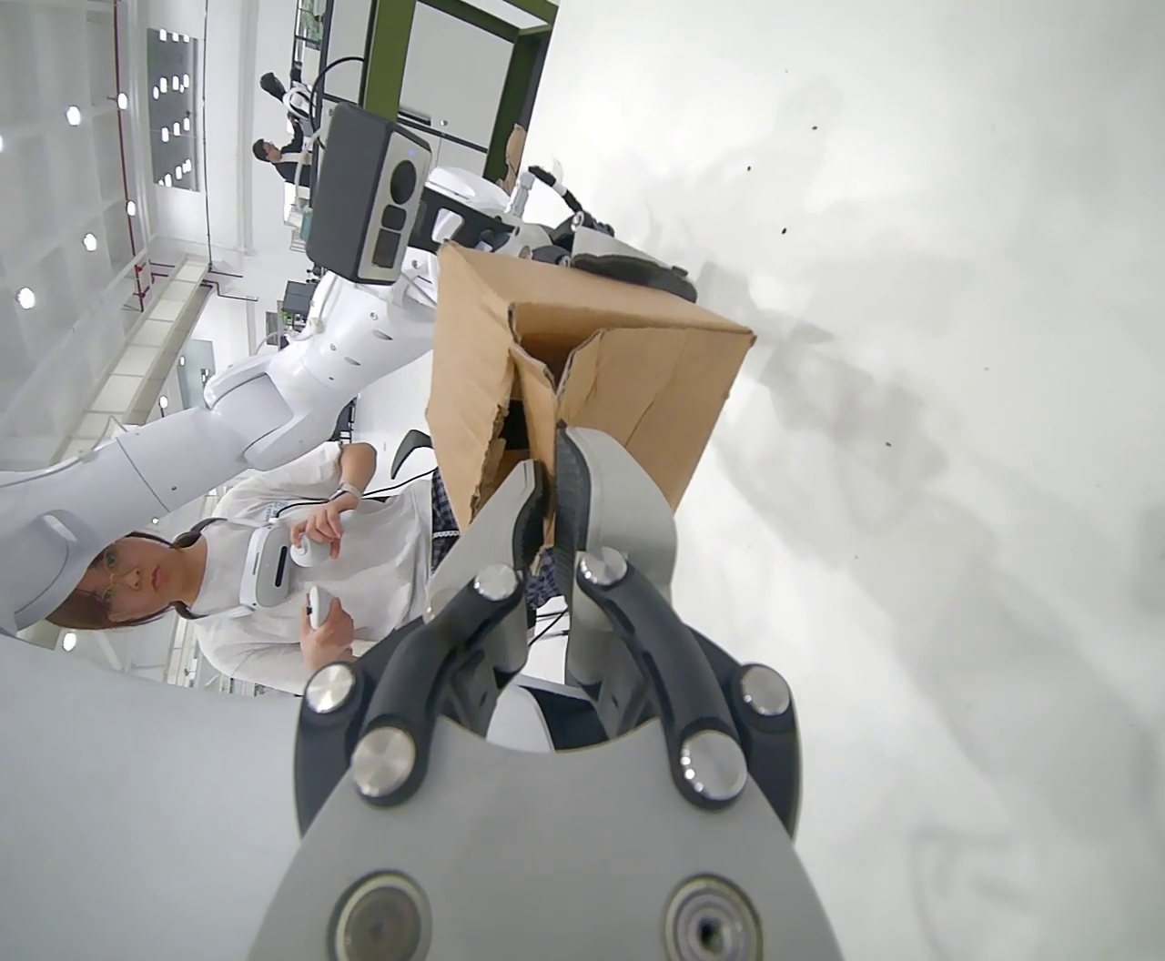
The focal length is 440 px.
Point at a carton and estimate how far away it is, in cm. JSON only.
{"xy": [638, 382], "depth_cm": 13.9}
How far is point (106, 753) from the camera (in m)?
0.251
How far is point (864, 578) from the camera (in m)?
0.199
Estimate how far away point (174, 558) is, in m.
0.733
